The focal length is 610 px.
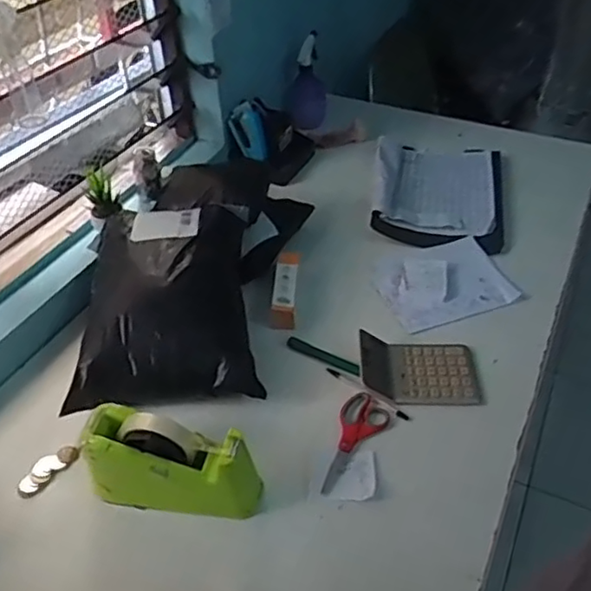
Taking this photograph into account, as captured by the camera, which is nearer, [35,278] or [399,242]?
[35,278]

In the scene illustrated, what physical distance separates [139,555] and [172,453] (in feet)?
0.40

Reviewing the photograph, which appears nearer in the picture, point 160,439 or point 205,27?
point 160,439

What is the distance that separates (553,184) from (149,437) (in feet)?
2.97

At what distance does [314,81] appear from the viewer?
132.6 cm

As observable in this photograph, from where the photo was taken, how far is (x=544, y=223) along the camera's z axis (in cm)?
111.9

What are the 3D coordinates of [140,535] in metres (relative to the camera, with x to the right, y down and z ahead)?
(-0.179, 0.279, 0.704)

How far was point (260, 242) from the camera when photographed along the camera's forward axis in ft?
3.28

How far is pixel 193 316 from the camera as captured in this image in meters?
0.83

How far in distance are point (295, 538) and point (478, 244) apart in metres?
0.61

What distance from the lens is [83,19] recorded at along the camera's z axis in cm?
116.7

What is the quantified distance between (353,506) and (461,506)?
0.416 ft

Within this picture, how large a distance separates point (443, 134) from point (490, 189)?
0.21m

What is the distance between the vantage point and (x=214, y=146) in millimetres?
1221

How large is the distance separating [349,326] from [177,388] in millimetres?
275

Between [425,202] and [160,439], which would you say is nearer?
[160,439]

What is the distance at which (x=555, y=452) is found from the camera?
163.1 cm

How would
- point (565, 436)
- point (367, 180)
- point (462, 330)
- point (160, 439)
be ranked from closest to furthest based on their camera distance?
point (160, 439)
point (462, 330)
point (367, 180)
point (565, 436)

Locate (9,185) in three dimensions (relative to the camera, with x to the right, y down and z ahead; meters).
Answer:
(-0.473, -0.182, 1.002)

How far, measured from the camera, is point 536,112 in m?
2.03

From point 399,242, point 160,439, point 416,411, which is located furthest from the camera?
point 399,242

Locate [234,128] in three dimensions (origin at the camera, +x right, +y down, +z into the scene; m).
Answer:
(-0.123, -0.335, 1.220)

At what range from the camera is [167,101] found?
1.22 metres
